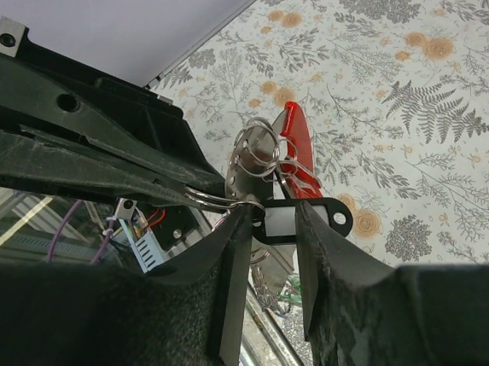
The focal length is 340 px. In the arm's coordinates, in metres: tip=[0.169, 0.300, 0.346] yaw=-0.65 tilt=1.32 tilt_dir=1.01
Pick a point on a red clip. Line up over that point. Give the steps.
Red clip: pixel (302, 183)
Going straight down, the gripper lands at: (276, 208)
Offset right in the image: about 0.008 m
Offset up in the image: about 0.019 m
Image right, in the arm's axes = (cos(yaw), sin(yaw)) = (cos(-0.65), sin(-0.65)) = (0.796, -0.605)
Image up, in the arm's axes = (-sin(yaw), cos(yaw)) = (0.605, 0.796)
Move = offset right * image right + offset up * image up = 0.008 * (0.796, -0.605) + 0.019 * (0.605, 0.796) = (0.018, 0.010) m
New position = tip + move = (0.169, 0.300) + (0.018, 0.010) = (0.187, 0.310) m
Length of the move = sqrt(0.018^2 + 0.010^2) = 0.021 m
Already lined up (within 0.02 m)? 0.021 >= 0.02, so no
